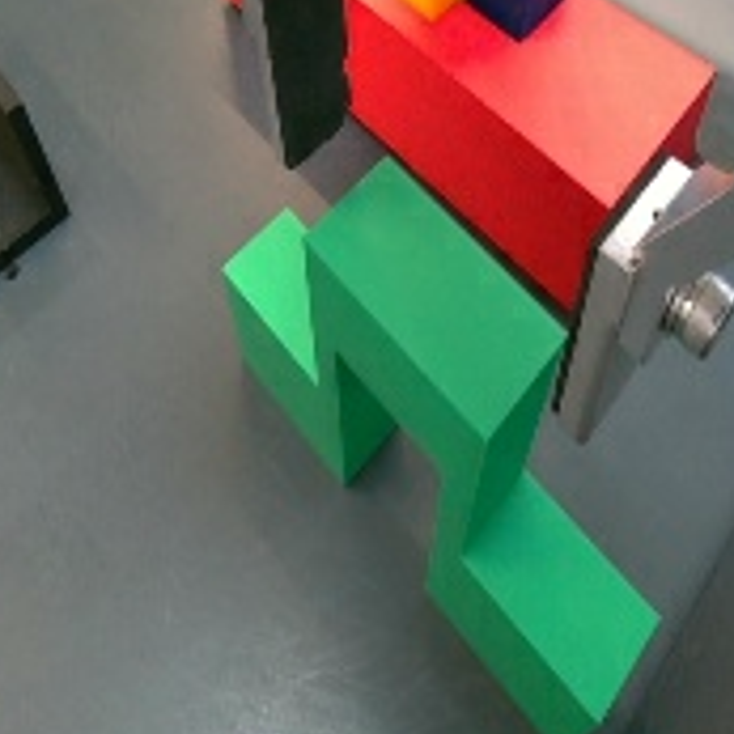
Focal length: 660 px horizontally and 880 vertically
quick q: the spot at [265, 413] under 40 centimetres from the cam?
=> Yes
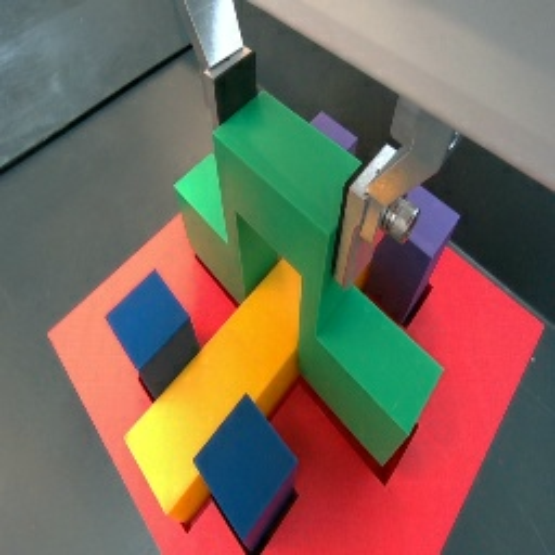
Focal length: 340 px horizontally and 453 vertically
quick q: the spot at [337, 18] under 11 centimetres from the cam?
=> Yes
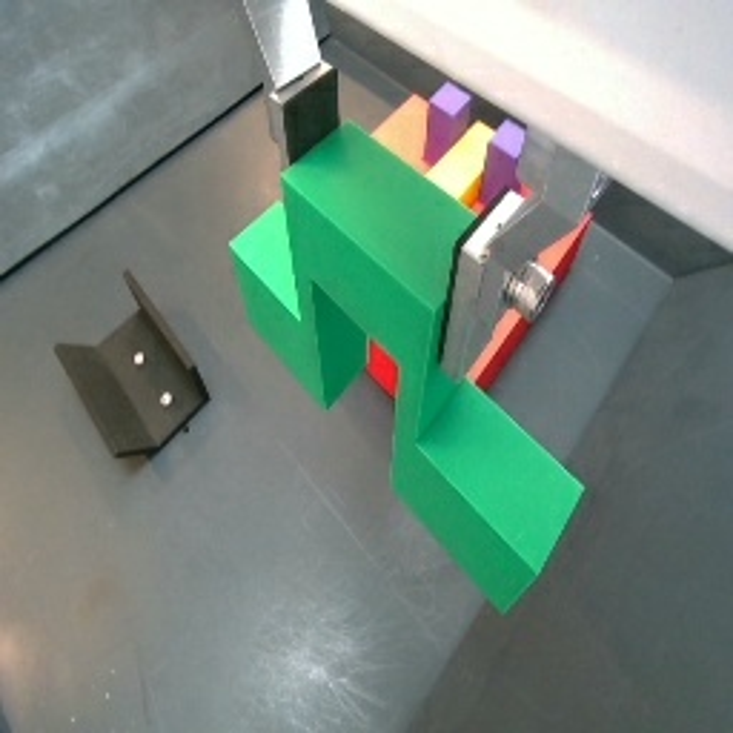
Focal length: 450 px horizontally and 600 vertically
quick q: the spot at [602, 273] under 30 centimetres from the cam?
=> No
